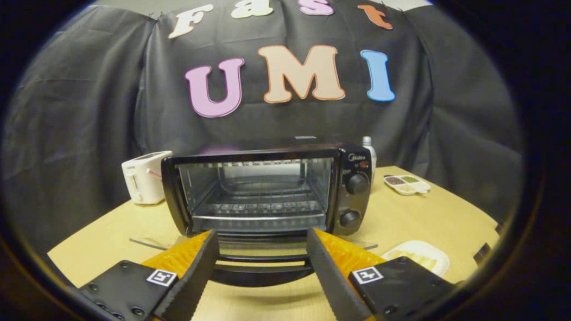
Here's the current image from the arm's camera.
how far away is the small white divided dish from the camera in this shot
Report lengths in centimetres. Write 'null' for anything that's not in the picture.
Maybe 55cm.

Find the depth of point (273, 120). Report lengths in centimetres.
The camera is 76cm from point (273, 120).

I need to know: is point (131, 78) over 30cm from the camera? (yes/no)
yes

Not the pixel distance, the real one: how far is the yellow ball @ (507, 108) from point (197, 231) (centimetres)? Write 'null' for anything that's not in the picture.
null

